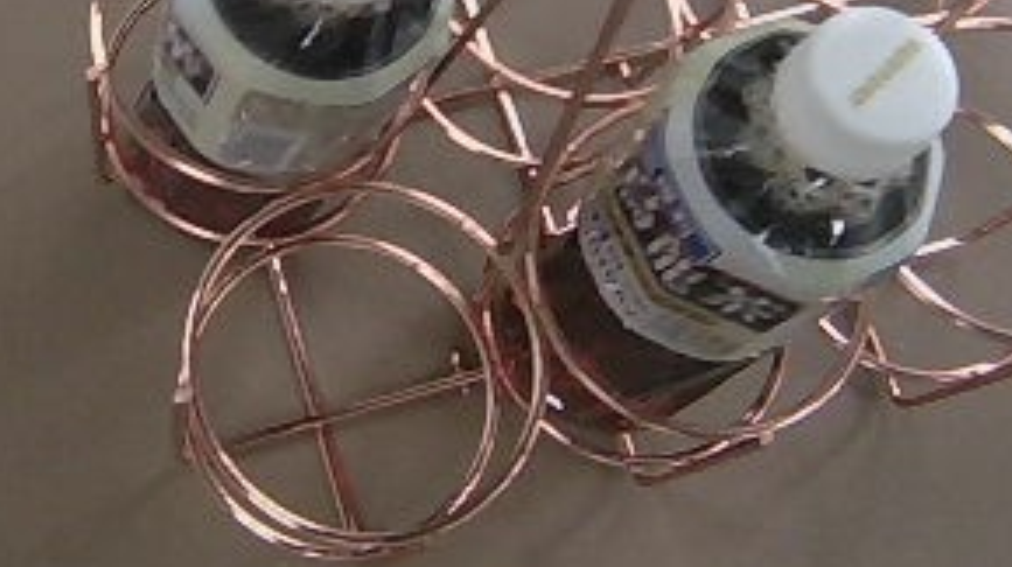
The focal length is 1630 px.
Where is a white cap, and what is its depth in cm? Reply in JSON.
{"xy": [863, 89], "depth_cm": 31.4}
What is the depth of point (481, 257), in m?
0.513
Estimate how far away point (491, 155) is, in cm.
52.0
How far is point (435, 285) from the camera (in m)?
0.507
